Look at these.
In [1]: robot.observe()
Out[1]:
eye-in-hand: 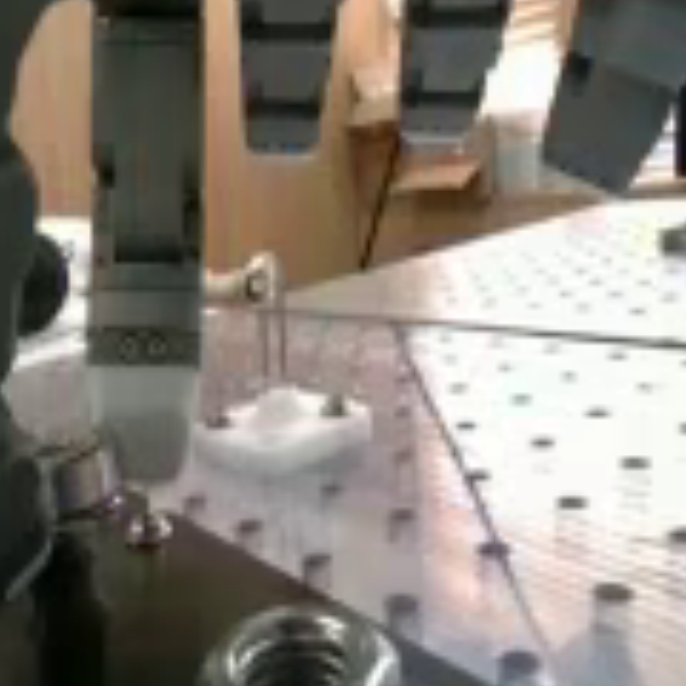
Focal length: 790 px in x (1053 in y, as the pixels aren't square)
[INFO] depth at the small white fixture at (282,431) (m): 0.216
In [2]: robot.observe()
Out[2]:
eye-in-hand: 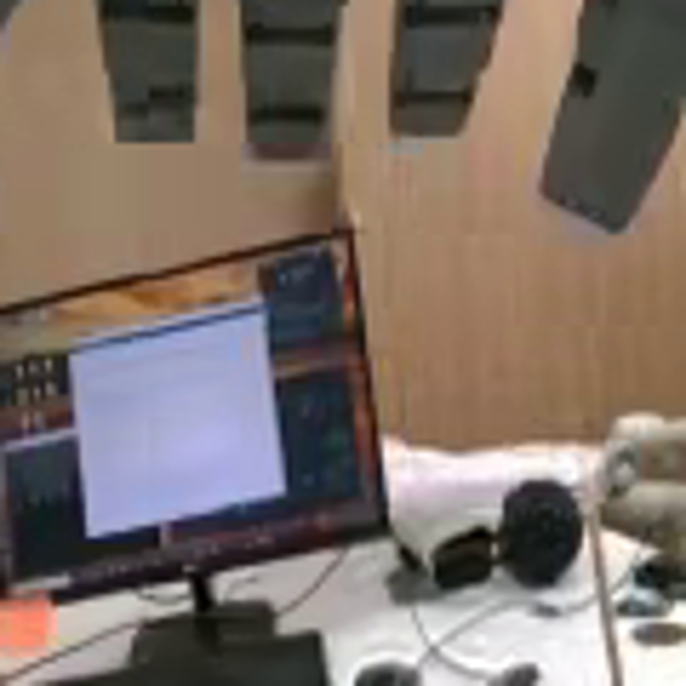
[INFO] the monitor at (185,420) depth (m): 1.039
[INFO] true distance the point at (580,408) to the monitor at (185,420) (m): 2.051
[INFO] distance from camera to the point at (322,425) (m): 1.051
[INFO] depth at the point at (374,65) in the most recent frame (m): 2.642
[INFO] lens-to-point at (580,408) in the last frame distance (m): 2.815
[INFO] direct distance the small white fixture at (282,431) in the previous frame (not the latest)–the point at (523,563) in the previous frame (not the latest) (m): 0.084
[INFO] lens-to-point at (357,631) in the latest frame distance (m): 1.000
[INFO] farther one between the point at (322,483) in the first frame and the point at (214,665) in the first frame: point at (322,483) in the first frame
